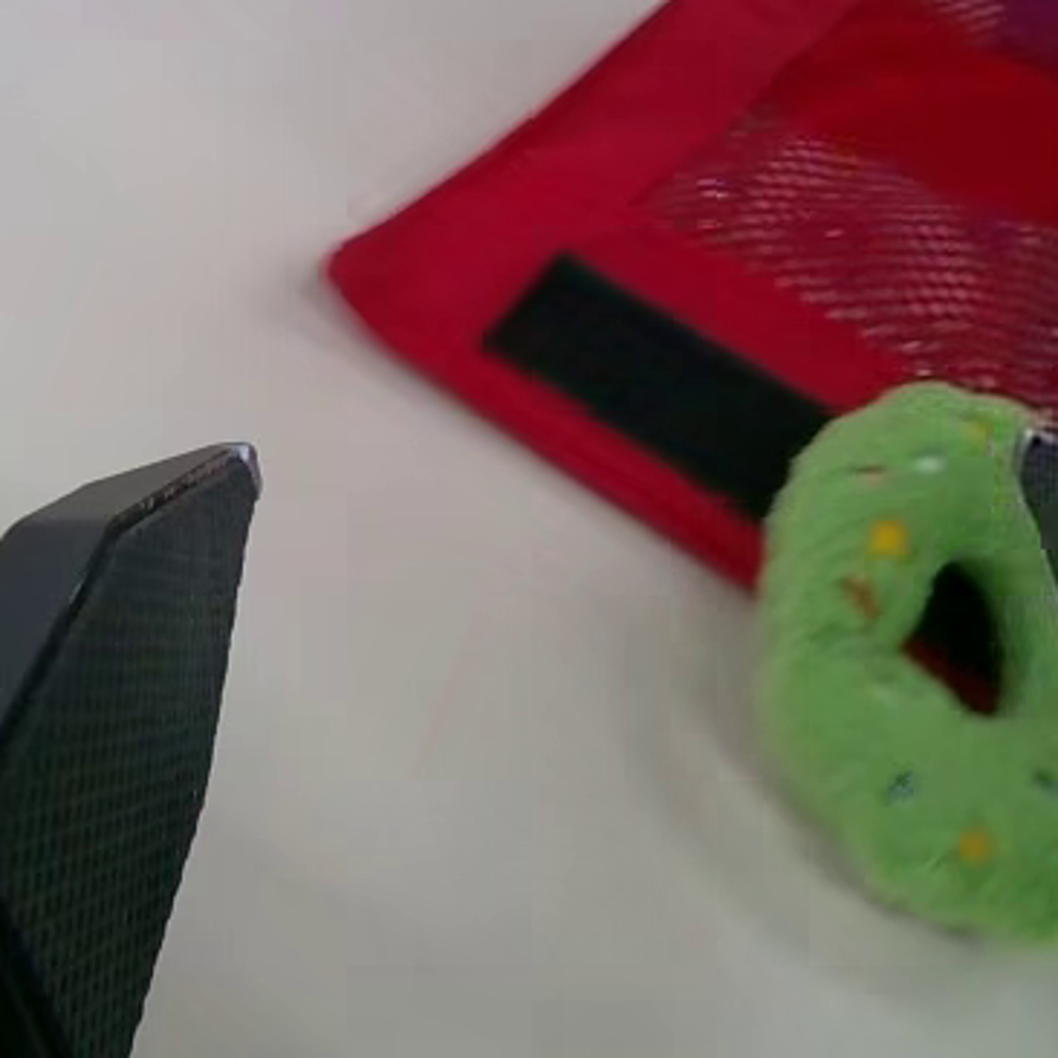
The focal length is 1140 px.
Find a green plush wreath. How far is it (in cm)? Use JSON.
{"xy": [990, 819], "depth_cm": 14.4}
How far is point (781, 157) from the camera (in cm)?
24.4
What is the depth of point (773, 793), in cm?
15.3
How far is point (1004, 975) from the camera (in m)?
0.143
